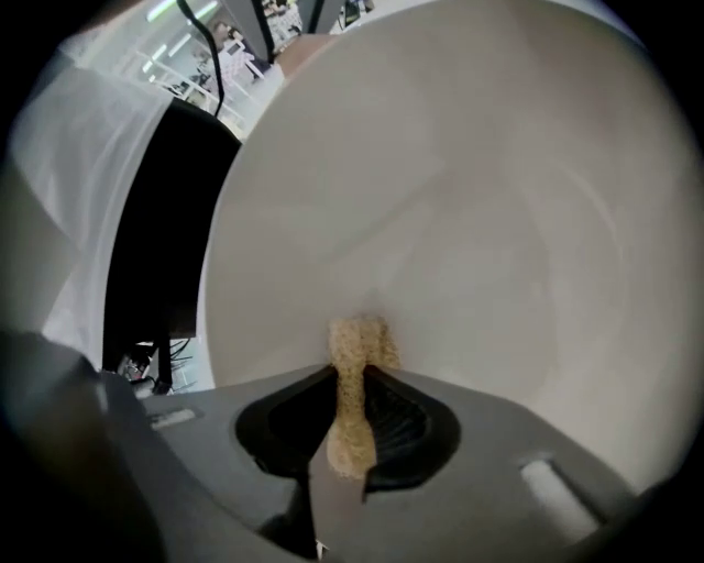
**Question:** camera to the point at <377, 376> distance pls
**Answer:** 8.7 centimetres

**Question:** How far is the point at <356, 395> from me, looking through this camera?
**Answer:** 9.6 centimetres

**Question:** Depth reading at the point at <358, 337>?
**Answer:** 10.8 centimetres

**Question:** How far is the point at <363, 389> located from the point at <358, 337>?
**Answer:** 3.5 centimetres

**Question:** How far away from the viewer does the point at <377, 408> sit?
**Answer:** 8.1 centimetres

